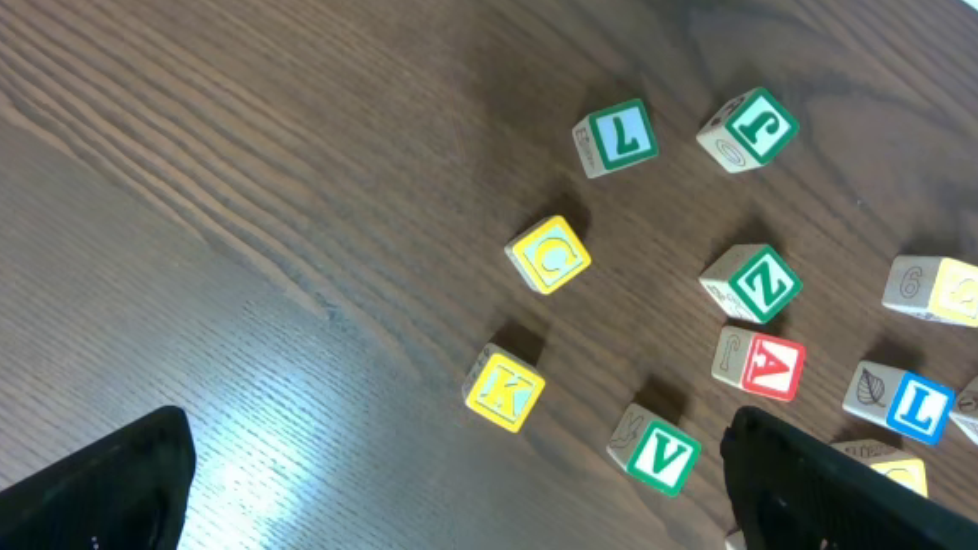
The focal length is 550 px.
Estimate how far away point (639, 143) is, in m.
0.277
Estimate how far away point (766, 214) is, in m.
0.312
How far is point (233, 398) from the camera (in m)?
0.292
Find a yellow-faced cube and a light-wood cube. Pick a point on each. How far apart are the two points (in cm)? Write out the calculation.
Yellow-faced cube: pixel (545, 252), depth ~ 27.3 cm
Light-wood cube: pixel (938, 287), depth ~ 28.5 cm
Difference in the image plane ~ 20.8 cm
Depth difference = 28.5 - 27.3 = 1.2 cm
Total distance = sqrt(difference in the image plane**2 + depth difference**2) = sqrt(20.8**2 + 1.2**2) = 20.8 cm
